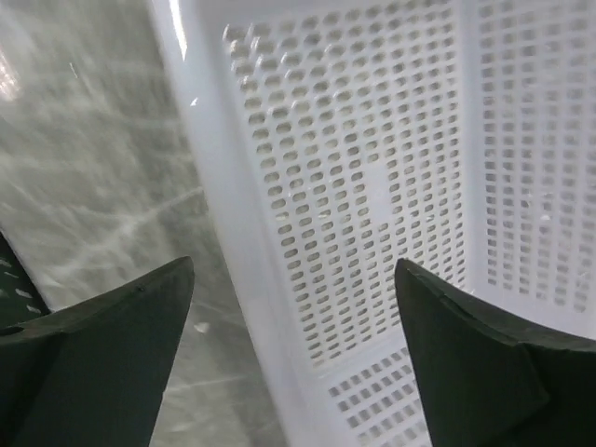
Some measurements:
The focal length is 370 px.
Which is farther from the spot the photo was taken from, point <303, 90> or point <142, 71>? point <303, 90>
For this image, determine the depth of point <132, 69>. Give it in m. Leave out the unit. 0.196
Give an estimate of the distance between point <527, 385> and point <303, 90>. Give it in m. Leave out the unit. 0.215
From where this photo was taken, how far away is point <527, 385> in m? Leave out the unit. 0.059
